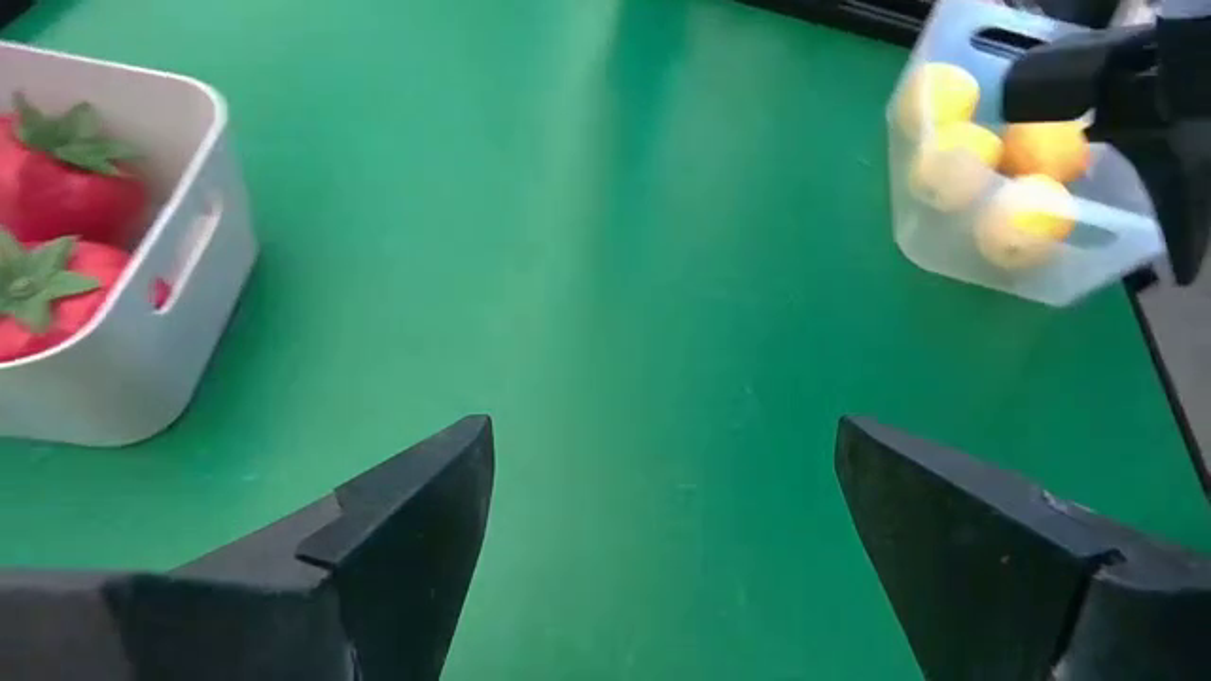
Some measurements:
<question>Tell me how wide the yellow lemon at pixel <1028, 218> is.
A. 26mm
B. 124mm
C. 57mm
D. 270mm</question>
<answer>C</answer>
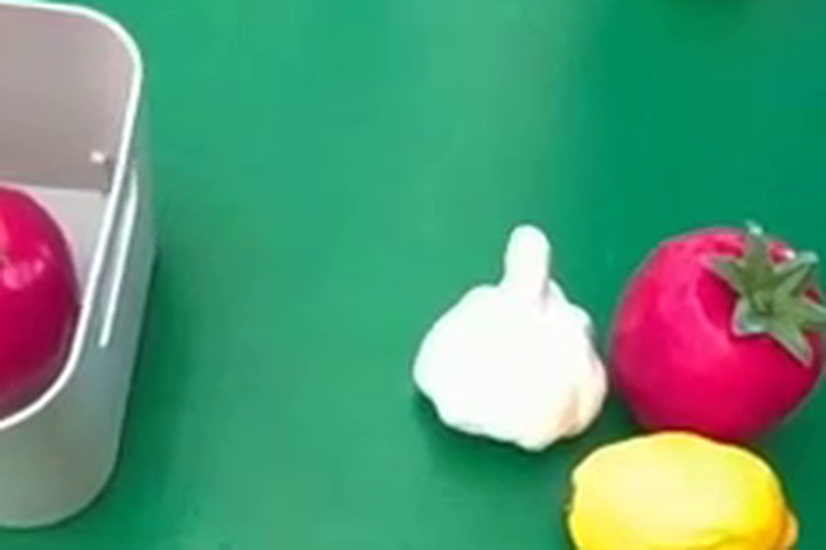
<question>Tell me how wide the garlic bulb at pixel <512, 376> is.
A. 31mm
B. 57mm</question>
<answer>B</answer>
